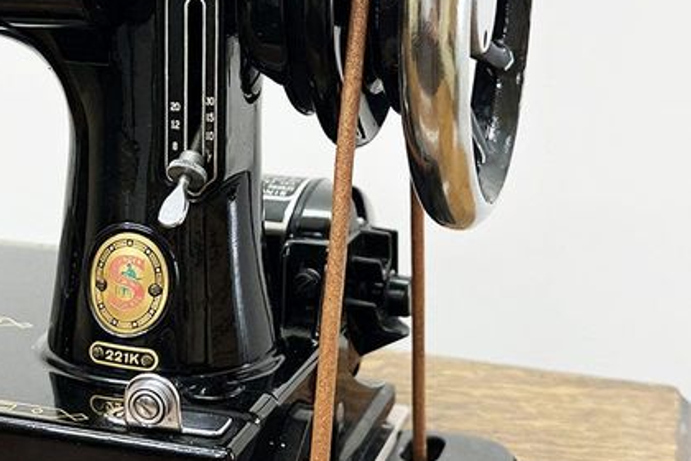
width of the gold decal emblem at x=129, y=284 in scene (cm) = 2.7
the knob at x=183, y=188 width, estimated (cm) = 1.2
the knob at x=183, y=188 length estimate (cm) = 2.7
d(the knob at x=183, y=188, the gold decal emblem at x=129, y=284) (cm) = 4.8
